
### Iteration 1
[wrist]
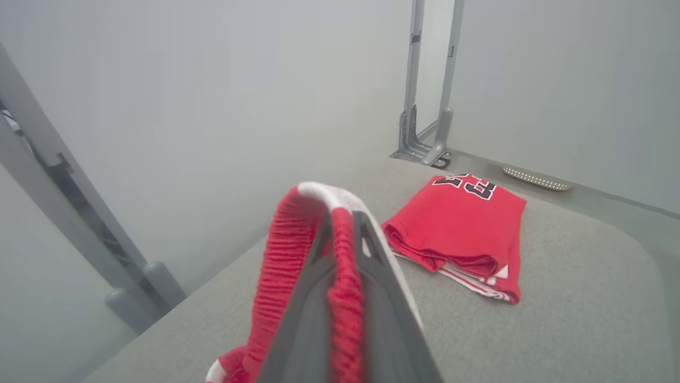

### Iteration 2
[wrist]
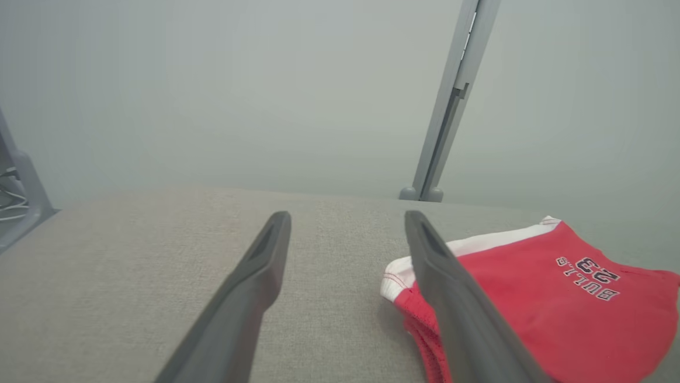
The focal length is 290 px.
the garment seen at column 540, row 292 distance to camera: 249 mm
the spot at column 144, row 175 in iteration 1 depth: 529 mm
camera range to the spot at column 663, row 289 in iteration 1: 321 mm
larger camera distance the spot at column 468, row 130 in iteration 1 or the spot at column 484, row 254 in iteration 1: The spot at column 468, row 130 in iteration 1
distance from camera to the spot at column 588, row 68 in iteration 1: 736 mm
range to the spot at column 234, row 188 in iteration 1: 688 mm
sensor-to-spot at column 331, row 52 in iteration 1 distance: 760 mm
